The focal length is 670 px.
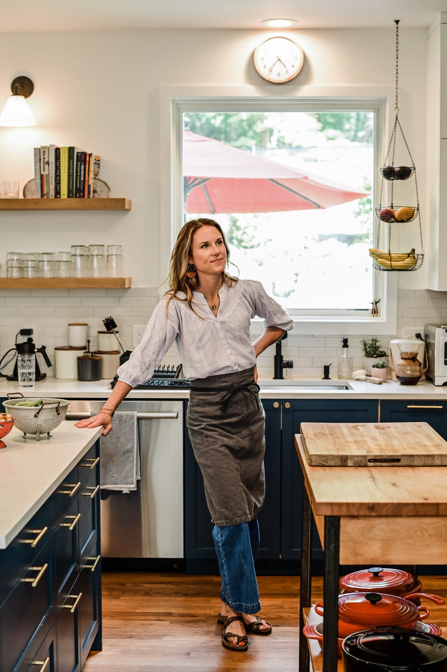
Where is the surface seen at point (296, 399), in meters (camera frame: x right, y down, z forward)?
(0.38, 0.33, 3.54)

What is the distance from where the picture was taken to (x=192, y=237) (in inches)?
114

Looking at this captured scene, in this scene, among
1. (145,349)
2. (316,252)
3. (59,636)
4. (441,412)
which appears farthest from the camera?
(316,252)

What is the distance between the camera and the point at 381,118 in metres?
4.08

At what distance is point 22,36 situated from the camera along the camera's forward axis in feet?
13.2

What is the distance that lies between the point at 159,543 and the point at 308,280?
181 cm

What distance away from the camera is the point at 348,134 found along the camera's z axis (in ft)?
13.6

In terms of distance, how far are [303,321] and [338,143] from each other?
1.12m

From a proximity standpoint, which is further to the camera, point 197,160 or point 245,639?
point 197,160

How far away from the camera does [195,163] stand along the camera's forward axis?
13.7 feet

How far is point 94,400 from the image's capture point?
11.7 ft

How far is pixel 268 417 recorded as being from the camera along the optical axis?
355 centimetres

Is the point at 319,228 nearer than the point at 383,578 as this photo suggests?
No

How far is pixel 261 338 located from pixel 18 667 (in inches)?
73.2

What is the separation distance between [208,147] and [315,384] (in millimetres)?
1597

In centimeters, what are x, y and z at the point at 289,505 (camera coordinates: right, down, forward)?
(35, 90, 357)

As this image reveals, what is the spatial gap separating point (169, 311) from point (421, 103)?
220 centimetres

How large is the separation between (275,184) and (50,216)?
4.57ft

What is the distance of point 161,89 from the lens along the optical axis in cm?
400

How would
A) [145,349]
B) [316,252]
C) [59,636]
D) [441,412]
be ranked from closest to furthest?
1. [59,636]
2. [145,349]
3. [441,412]
4. [316,252]

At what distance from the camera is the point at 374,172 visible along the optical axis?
4.14 m

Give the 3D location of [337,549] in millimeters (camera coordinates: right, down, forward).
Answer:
(280, 525, 1655)

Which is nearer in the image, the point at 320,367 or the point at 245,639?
the point at 245,639
